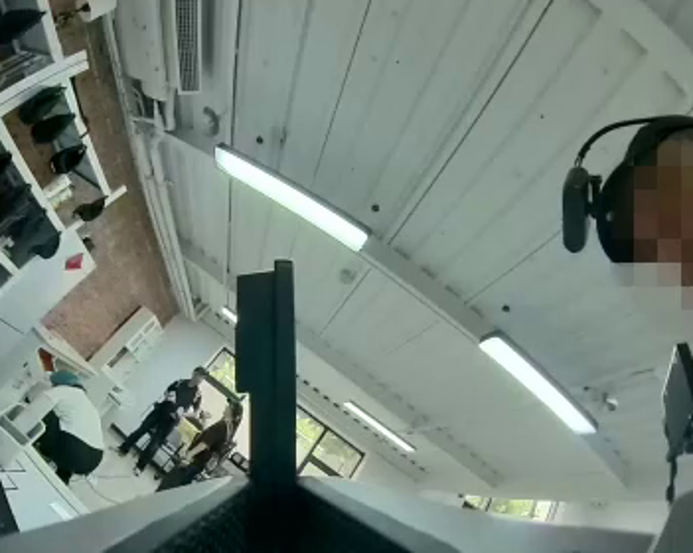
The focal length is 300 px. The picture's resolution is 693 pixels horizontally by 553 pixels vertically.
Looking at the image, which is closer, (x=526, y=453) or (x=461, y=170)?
(x=461, y=170)

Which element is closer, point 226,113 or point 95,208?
point 95,208

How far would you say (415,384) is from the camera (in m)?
3.583

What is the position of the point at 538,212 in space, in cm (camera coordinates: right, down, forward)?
(114.2, -40.0, 173.8)

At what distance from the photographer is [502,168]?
1697mm

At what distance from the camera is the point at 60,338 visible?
2.633 m

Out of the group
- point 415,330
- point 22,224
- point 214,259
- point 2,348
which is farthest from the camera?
point 214,259

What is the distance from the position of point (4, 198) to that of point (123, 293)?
303.2 centimetres

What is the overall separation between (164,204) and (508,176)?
3.171 metres

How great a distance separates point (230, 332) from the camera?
18.381 feet

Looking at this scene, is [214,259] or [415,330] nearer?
[415,330]

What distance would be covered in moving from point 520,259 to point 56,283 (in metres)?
3.459

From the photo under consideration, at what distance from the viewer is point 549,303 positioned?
2.038m

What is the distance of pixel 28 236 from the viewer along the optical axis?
1227 mm

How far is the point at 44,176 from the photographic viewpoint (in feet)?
5.275

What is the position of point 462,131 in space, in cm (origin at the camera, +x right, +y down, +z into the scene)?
(67.5, -82.1, 167.5)

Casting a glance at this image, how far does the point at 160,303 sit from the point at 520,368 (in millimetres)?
5403

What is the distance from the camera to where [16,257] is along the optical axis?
4.285 ft

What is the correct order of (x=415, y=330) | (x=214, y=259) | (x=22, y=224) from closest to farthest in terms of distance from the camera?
1. (x=22, y=224)
2. (x=415, y=330)
3. (x=214, y=259)

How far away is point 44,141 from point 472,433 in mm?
5081

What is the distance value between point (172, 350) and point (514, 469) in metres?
6.190

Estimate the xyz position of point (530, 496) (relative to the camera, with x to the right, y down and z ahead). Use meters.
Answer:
(3.116, 3.250, 3.800)

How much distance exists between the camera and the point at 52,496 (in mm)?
324
